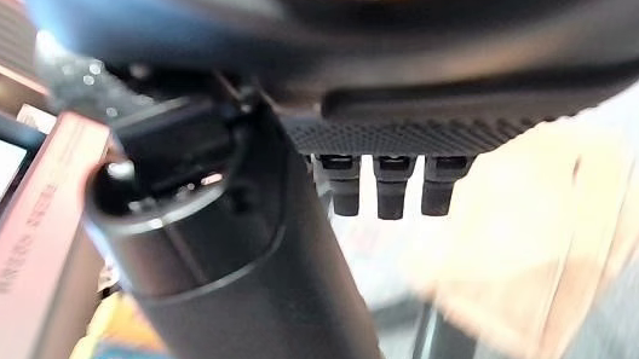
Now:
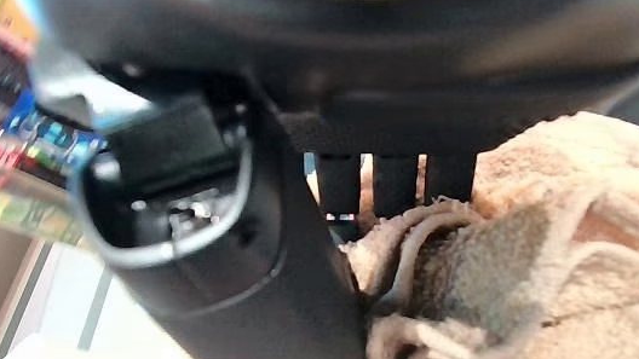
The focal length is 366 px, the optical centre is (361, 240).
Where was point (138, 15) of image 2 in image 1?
on the gripper
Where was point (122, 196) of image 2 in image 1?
on the gripper
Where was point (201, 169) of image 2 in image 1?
on the gripper
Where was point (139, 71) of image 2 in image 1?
on the gripper
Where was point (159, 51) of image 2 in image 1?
on the gripper
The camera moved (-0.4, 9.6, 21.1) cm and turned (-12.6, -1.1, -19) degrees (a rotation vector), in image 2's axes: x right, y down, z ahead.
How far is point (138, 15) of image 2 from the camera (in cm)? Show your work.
Match in image 1: it moves with the camera, so can't triangulate
Estimated depth ≈ 4.5 cm
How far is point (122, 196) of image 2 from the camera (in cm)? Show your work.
Match in image 1: it moves with the camera, so can't triangulate
Estimated depth ≈ 6.2 cm
